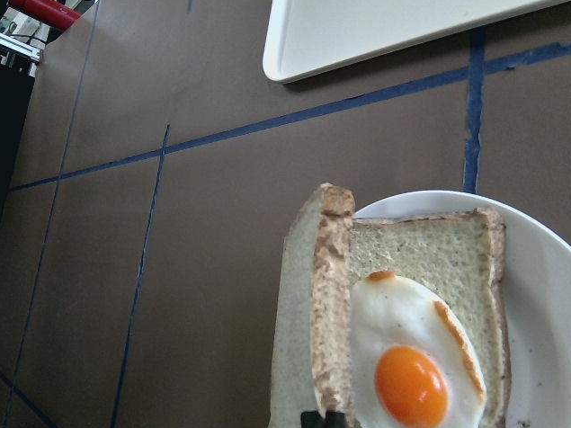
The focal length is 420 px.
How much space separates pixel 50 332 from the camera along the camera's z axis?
0.694 m

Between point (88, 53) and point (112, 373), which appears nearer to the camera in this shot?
point (112, 373)

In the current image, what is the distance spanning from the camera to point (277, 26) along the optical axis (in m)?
0.421

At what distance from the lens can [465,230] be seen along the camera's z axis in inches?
8.51

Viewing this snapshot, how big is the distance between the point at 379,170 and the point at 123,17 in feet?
2.232

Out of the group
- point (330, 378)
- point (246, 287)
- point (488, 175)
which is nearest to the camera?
point (330, 378)

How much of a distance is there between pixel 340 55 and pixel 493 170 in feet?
0.562

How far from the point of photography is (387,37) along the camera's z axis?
330mm

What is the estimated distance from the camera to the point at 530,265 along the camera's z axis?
0.689 ft

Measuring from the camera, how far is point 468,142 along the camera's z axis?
0.892ft

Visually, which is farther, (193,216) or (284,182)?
(193,216)

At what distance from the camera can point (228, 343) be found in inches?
15.35

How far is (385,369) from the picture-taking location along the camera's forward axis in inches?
9.20

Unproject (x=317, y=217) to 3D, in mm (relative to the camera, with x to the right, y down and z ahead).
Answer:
(12, 1, 149)

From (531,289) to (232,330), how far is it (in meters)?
0.260

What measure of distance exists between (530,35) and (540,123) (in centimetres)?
6.0

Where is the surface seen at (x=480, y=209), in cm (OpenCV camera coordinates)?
(10.0, -0.3, 21.3)
